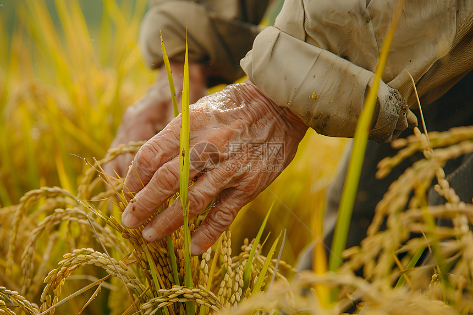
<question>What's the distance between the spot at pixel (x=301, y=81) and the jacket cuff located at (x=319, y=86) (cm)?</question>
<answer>1.5 cm</answer>
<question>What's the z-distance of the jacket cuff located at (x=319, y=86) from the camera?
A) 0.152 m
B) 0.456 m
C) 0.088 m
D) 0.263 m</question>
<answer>D)</answer>
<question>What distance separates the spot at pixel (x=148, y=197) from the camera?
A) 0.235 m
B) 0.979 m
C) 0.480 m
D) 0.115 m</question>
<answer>A)</answer>
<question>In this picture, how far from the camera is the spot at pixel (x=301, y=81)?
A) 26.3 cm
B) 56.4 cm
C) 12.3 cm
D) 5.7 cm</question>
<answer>A)</answer>
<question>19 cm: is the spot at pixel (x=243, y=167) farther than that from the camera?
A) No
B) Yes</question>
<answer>B)</answer>
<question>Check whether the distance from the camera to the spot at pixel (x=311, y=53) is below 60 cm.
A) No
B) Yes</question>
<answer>B)</answer>
